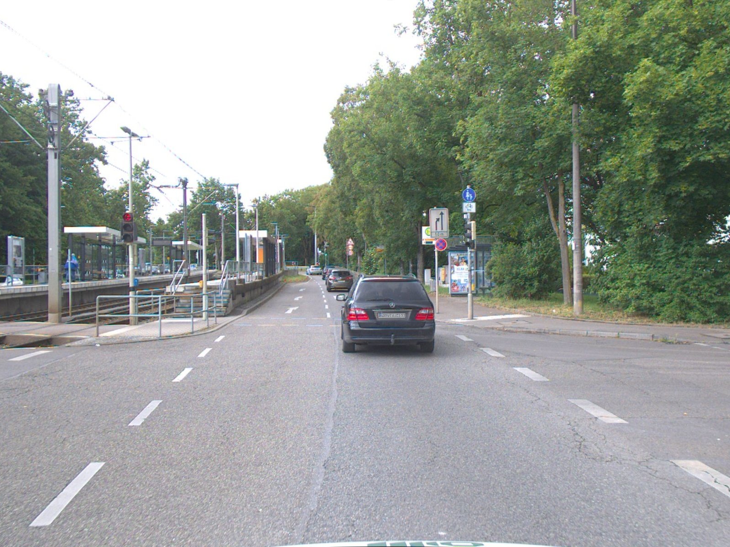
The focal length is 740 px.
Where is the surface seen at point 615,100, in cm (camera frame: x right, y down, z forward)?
(715, -471, 2077)

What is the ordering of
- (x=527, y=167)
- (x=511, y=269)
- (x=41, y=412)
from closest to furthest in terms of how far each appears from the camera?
1. (x=41, y=412)
2. (x=527, y=167)
3. (x=511, y=269)

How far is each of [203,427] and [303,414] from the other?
3.71 ft

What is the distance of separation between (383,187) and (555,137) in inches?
724

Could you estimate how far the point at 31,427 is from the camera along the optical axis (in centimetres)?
726

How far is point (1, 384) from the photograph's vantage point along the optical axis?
9.86 meters

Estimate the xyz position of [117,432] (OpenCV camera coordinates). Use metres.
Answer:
(-2.32, 1.42, 6.99)

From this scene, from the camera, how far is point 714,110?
16973 mm

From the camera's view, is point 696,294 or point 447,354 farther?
point 696,294

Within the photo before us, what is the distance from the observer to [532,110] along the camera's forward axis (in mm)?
22570

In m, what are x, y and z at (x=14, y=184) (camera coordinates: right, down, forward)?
(-25.45, -6.16, 54.24)

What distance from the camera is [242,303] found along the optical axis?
2997 cm

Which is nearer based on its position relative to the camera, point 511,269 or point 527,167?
point 527,167

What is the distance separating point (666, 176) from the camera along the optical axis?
19284 millimetres

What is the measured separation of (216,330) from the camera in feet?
63.0

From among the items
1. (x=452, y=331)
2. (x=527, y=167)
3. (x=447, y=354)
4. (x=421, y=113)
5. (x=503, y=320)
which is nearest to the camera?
(x=447, y=354)

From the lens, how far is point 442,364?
12.5 meters

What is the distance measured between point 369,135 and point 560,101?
69.9 feet

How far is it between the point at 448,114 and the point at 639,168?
24311 millimetres

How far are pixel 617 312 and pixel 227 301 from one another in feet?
43.3

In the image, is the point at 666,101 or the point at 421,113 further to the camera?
the point at 421,113

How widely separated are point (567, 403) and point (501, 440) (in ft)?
7.43

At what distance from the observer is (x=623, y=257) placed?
865 inches
